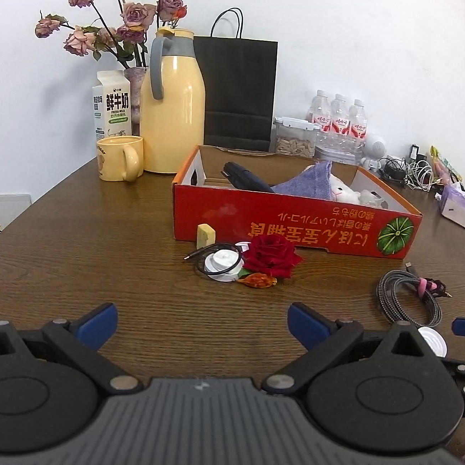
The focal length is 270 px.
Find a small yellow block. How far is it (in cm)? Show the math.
Position in the image: (205, 235)
Edge pixels: (206, 223), (206, 246)
Size in the image = 246 - 223 = 23 px
True size ≈ 2.4 cm
Depth = focal length × true size / size in the image = 270 × 2.4 / 23 = 28.2 cm
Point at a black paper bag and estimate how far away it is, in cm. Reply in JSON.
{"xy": [238, 93], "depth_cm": 57.9}
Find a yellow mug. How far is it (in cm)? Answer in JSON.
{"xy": [119, 158], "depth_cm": 47.0}
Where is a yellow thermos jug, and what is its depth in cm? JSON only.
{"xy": [172, 104], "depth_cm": 46.8}
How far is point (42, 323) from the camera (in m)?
0.197
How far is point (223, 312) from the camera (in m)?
0.226
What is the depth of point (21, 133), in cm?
72.8
